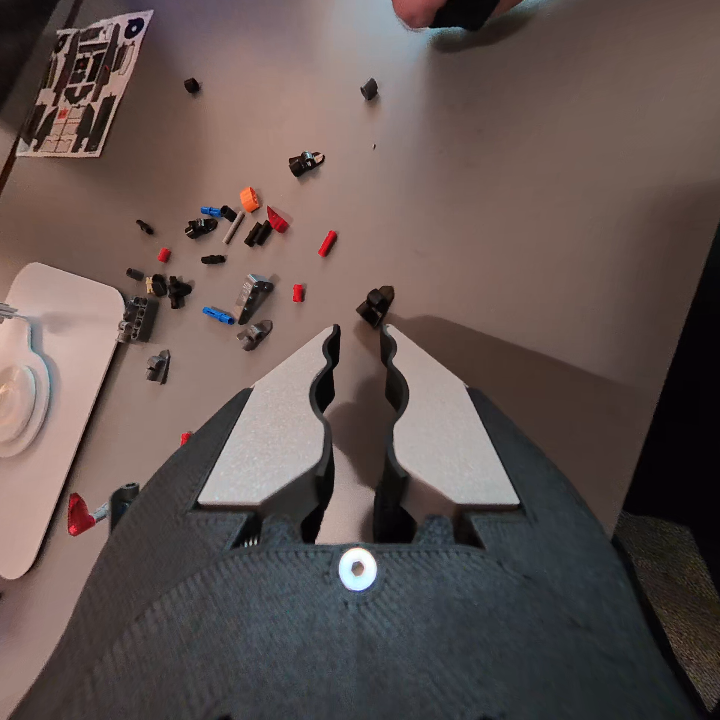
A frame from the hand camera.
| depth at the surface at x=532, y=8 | 16 cm |
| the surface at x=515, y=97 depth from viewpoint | 15 cm |
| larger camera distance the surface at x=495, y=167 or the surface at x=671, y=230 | the surface at x=495, y=167 |
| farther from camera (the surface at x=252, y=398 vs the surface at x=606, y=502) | the surface at x=606, y=502 |
